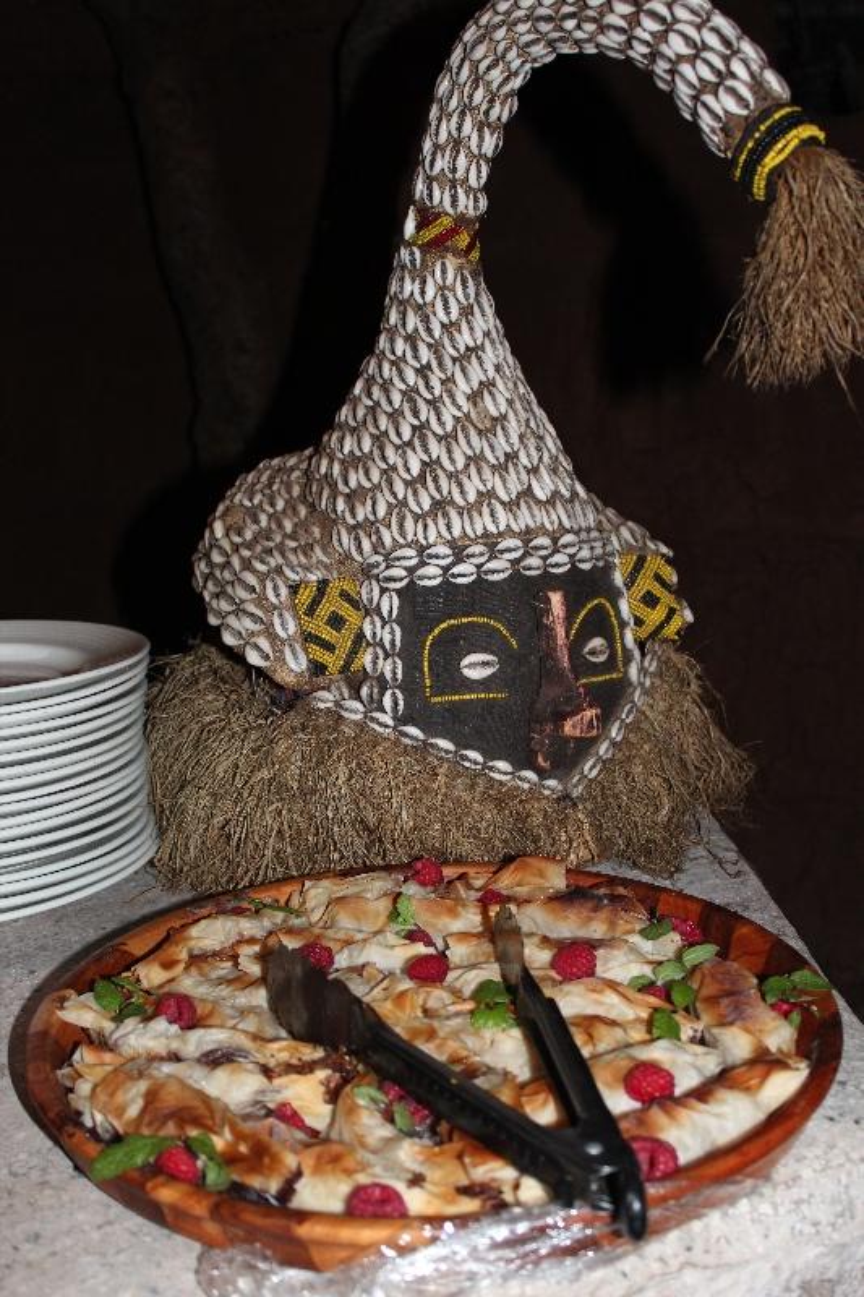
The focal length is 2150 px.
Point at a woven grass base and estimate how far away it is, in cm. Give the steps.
Pixel: (401, 791)
Opposite edges: (153, 782), (741, 791)
Apparent span = √((741 − 153)² + (791 − 782)²) = 588 px
Actual span ≈ 40.0 cm
Depth = focal length × actual span ÷ apparent span = 2150 × 40.0 ÷ 588 = 146.3 cm
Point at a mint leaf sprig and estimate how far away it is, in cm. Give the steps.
Pixel: (151, 1151)
Opposite edges: (96, 1155), (224, 1163)
Apparent span = √((224 − 96)² + (1163 − 1155)²) = 128 px
Actual span ≈ 5.9 cm
Depth = focal length × actual span ÷ apparent span = 2150 × 5.9 ÷ 128 = 99.1 cm
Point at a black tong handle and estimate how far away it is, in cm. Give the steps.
Pixel: (482, 1114)
Opposite edges: (355, 1014), (611, 1202)
Apparent span = √((611 − 355)² + (1202 − 1014)²) = 318 px
Actual span ≈ 14.2 cm
Depth = focal length × actual span ÷ apparent span = 2150 × 14.2 ÷ 318 = 96.0 cm
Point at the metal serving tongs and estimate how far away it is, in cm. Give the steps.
Pixel: (470, 1106)
Opposite edges: (269, 957), (639, 1174)
Apparent span = √((639 − 269)² + (1174 − 957)²) = 429 px
Actual span ≈ 19.7 cm
Depth = focal length × actual span ÷ apparent span = 2150 × 19.7 ÷ 429 = 98.7 cm
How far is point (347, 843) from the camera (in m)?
1.44
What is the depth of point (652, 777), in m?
1.50
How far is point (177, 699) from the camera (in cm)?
156.9
